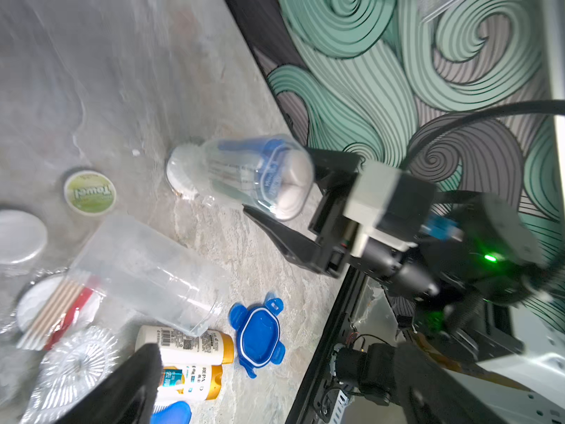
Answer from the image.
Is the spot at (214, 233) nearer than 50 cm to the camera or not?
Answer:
Yep.
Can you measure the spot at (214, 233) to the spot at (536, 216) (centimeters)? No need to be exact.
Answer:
Around 61 cm.
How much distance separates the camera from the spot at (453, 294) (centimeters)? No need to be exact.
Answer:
Around 23 cm.
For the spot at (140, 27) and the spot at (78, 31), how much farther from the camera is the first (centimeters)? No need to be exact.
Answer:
Around 5 cm.
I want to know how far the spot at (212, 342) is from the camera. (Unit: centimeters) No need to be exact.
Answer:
Around 30 cm.
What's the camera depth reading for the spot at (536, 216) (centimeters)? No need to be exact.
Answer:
Around 48 cm.
